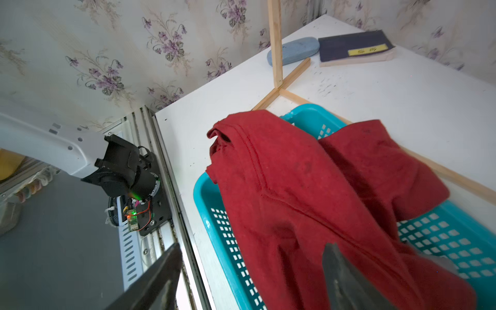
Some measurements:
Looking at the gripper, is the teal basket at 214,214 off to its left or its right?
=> left
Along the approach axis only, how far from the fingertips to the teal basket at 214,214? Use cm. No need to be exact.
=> 14cm
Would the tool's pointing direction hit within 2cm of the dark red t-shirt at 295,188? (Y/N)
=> N
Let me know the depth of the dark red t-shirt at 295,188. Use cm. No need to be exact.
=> 18cm
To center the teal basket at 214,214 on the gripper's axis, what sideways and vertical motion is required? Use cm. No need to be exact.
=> left 6cm and down 11cm
